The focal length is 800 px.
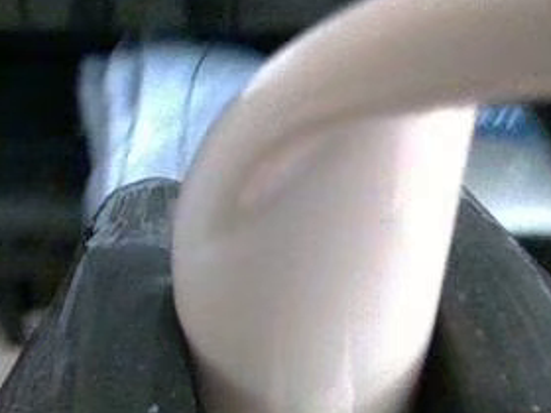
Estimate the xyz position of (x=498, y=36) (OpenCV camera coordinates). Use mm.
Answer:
(17, -13, 63)

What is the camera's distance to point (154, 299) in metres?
0.065

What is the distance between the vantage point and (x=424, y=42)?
65mm

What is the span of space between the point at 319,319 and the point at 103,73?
68.4cm

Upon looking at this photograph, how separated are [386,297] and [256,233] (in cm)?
1.1

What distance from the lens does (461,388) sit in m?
0.063

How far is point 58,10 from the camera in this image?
0.634m

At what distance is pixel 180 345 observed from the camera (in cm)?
6.3

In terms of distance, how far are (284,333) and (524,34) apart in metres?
0.029

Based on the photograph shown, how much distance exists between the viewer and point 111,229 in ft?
0.252

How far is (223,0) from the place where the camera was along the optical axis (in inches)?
25.09

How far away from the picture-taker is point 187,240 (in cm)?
6.0

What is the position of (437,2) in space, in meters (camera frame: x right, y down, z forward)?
(0.013, -0.016, 0.065)

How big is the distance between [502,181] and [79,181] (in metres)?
0.365

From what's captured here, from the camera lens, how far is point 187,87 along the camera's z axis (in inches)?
27.62

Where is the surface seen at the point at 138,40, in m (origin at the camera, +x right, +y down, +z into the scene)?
(-0.124, -0.151, 0.716)
